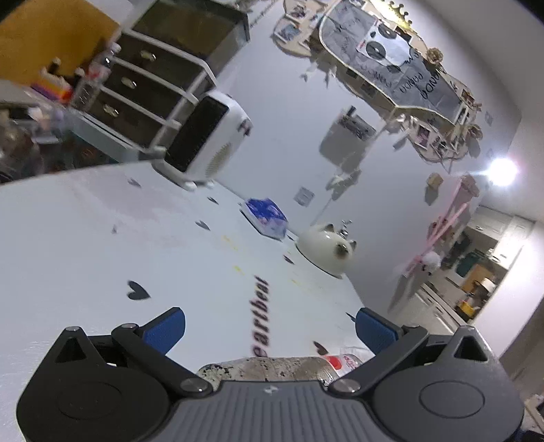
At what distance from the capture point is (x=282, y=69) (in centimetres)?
78.3

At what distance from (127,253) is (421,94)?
1041 mm

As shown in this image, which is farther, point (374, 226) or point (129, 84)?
point (374, 226)

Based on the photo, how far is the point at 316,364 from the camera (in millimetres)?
174

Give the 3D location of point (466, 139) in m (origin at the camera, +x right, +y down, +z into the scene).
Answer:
(0.818, -0.372, 0.829)

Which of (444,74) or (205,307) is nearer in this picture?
(205,307)

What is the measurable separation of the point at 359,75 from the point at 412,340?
0.93 m

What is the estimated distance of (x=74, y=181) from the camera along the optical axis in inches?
11.37

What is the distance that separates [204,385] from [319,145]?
0.87 m

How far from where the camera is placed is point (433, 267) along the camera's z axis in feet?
2.92

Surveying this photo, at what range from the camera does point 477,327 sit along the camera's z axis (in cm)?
138.0

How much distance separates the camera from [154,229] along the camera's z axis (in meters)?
0.34

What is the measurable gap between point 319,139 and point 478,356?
33.63 inches

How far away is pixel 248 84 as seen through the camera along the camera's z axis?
0.80 metres

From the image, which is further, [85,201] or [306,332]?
[306,332]

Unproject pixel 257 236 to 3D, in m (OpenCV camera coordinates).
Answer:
(-0.034, 0.037, 0.616)

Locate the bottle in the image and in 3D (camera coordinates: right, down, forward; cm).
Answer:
[271,368], at (0.0, 9.1, 14.2)

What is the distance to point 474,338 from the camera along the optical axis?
0.205 feet
